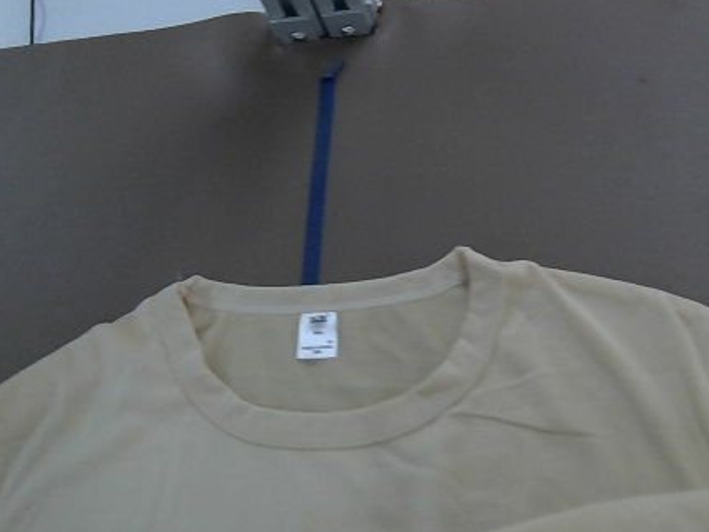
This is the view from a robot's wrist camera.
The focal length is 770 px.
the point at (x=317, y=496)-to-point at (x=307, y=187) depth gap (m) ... 0.072
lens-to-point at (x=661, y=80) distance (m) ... 0.414
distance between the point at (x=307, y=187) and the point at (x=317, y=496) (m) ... 0.172
